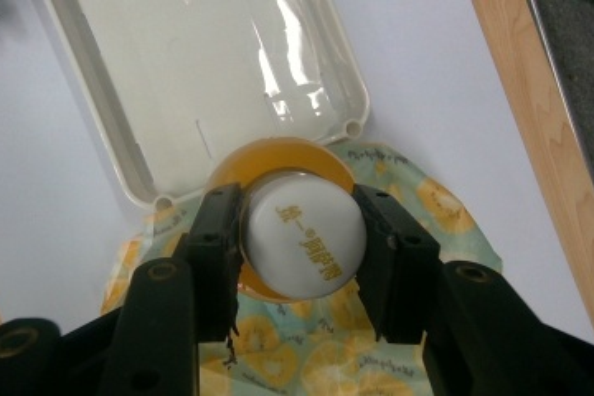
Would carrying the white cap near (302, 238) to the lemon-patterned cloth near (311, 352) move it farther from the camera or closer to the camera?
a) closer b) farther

b

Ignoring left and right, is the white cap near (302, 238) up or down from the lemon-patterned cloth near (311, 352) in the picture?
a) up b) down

a

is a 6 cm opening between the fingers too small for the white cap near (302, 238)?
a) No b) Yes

a

